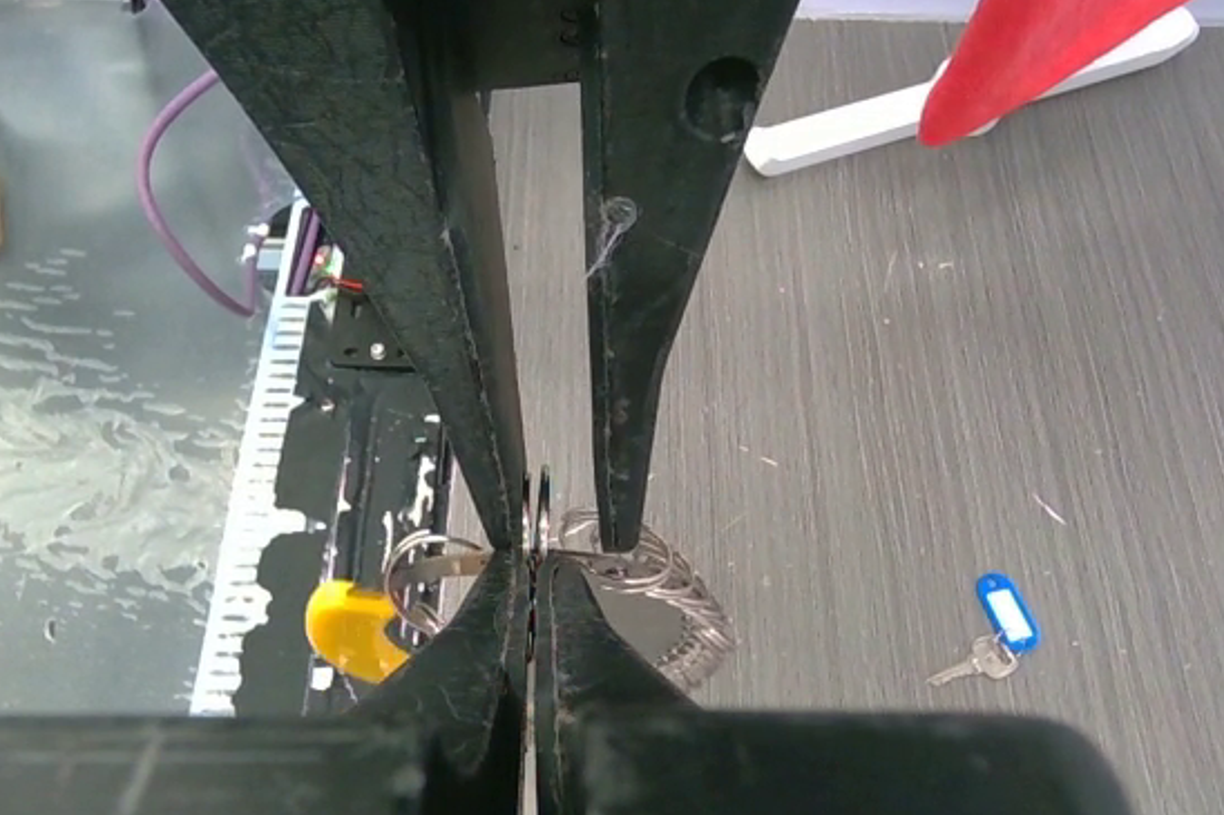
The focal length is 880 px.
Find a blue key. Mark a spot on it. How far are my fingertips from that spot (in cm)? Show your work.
Where the fingertips would meet: at (533, 573), depth ≈ 14.9 cm
Blue key: at (1008, 612), depth ≈ 51.0 cm
Forward = object depth - fingertip depth = 51.0 - 14.9 = 36.1 cm
Right of the fingertips ≈ 27.3 cm
Down from the fingertips ≈ 6.7 cm
Total distance = sqrt(forward^2 + right^2 + down^2) = sqrt(36.1^2 + 27.3^2 + 6.7^2) = 45.8 cm
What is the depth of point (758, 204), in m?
0.638
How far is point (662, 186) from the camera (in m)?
0.099
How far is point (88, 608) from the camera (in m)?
0.526
